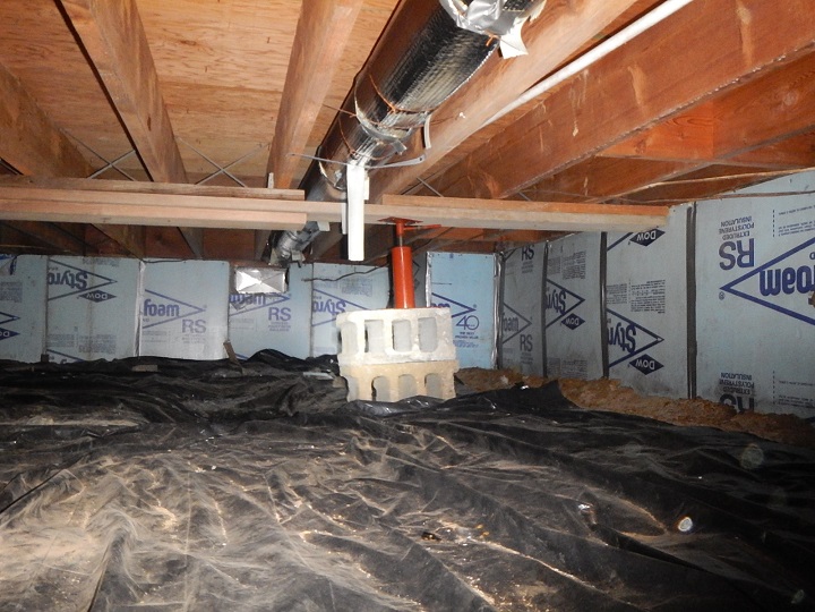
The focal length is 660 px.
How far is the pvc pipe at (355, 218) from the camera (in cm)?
204.0
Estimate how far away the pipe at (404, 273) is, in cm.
247.0
